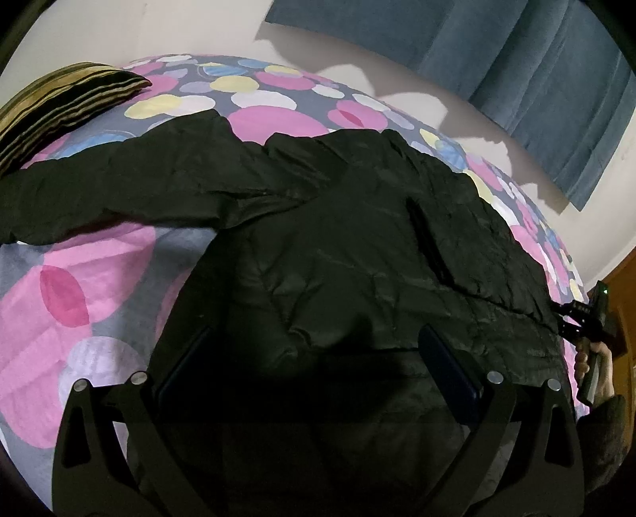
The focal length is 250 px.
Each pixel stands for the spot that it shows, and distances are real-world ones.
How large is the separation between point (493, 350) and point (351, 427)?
16.6 centimetres

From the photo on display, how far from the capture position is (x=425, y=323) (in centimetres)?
17.1

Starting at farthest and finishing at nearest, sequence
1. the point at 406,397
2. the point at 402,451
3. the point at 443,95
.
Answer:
the point at 443,95 > the point at 406,397 > the point at 402,451

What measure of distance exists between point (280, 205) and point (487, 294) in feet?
0.824

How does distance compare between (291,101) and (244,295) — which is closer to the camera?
(244,295)

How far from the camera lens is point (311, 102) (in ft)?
1.377

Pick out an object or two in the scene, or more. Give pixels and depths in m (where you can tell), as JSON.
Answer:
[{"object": "striped brown pillow", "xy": [59, 107]}, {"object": "white wall", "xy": [357, 55], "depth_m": 0.562}, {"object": "large black jacket", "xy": [338, 238], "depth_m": 0.194}]

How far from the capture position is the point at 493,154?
0.717 metres

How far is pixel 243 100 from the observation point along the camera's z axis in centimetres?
35.0

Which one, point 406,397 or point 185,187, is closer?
point 406,397

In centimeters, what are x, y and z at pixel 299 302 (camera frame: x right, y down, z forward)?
(-1.2, 2.7, 14.5)

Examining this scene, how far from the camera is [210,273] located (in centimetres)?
14.5

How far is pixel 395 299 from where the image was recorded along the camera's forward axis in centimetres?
17.9

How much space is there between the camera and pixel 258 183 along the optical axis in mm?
185

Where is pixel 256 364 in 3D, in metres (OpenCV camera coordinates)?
(-0.032, 0.055, 0.115)

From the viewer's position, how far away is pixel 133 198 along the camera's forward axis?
14.1 cm

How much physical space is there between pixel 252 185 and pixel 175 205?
6.3 centimetres

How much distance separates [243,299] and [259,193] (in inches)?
3.45
